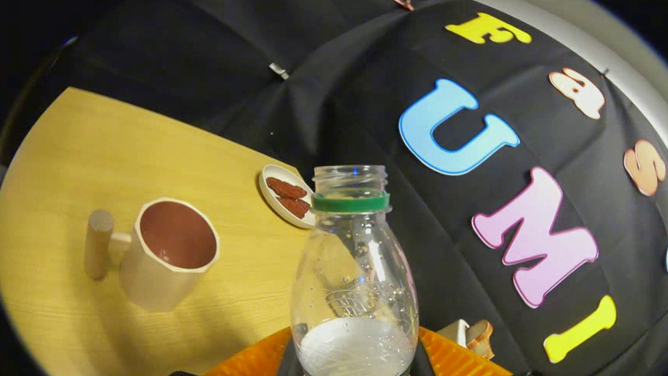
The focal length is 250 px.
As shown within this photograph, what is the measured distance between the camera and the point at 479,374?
6.1 cm

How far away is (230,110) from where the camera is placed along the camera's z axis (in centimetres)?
107.4

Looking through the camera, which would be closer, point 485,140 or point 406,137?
point 485,140

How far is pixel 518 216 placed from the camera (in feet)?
1.783

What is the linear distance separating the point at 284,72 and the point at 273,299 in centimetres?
107.5

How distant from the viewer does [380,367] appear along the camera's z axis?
0.080 meters

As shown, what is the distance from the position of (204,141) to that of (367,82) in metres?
0.626

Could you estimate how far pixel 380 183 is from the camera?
99mm

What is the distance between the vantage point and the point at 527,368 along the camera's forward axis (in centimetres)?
38.2

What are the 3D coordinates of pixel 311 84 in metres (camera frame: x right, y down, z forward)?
(-0.110, -0.538, 1.054)

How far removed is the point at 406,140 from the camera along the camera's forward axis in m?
0.749

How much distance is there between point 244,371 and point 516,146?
79.9 centimetres

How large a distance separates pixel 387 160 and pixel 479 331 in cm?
59.0

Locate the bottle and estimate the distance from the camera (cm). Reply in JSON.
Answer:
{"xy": [354, 303], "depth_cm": 8.7}

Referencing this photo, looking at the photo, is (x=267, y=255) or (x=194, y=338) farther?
(x=267, y=255)

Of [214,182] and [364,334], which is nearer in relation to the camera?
[364,334]

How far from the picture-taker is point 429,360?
8.2cm

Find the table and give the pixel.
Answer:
[76, 164]

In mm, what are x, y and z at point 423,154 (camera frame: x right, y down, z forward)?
(259, -122, 710)
